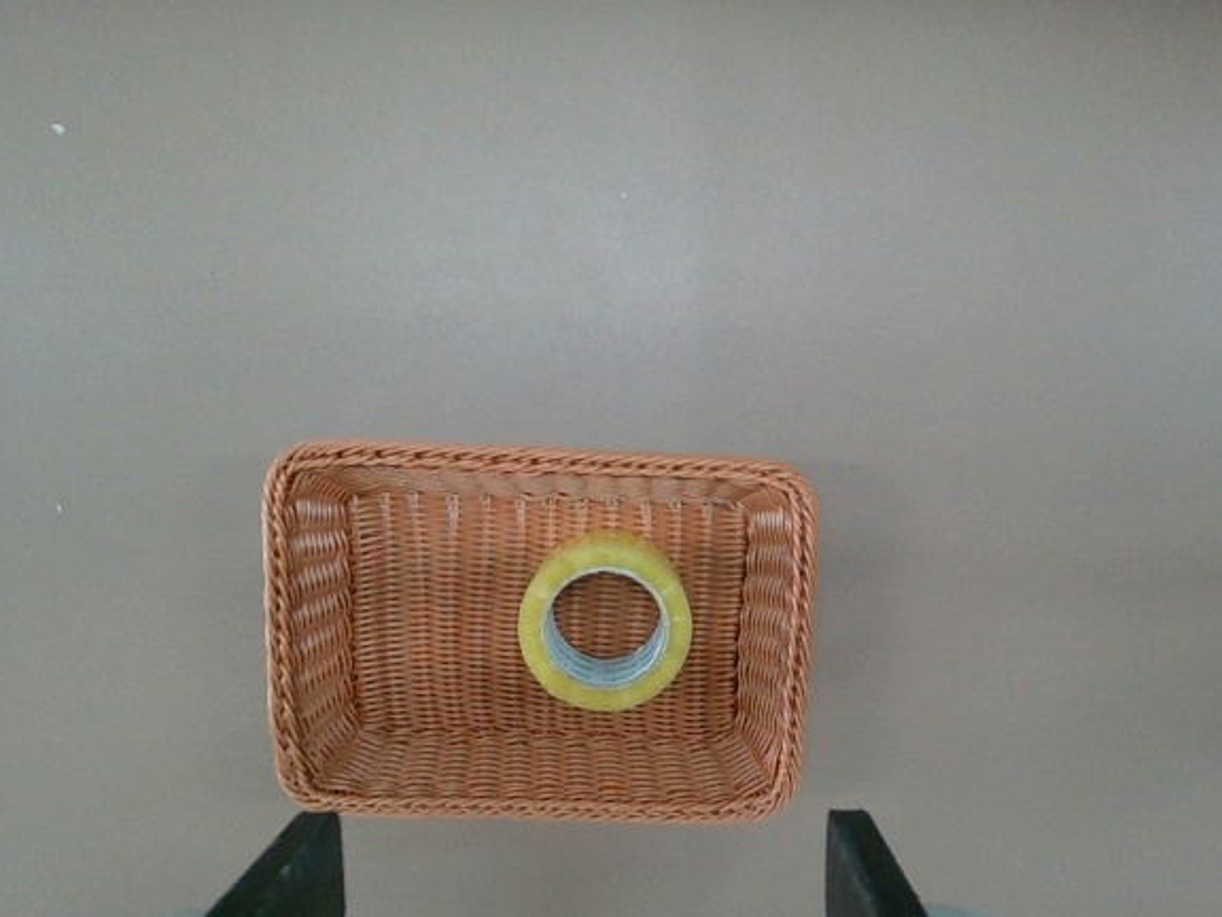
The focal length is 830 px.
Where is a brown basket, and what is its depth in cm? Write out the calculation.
Location: (404, 550)
Opposite edges: (267, 625), (808, 638)
Size in the image = sqrt((808 - 267)^2 + (638 - 625)^2) = 541 px
Actual size ≈ 34.3 cm
Depth = focal length * actual size / size in the image = 830 * 34.3 / 541 = 52.6 cm
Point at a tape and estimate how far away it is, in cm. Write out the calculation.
Location: (601, 684)
Opposite edges: (604, 531), (604, 710)
Size in the image = 710 - 531 = 179 px
Actual size ≈ 11.8 cm
Depth = focal length * actual size / size in the image = 830 * 11.8 / 179 = 54.7 cm
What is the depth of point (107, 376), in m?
0.541
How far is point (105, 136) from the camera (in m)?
0.518
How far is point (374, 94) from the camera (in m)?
0.522
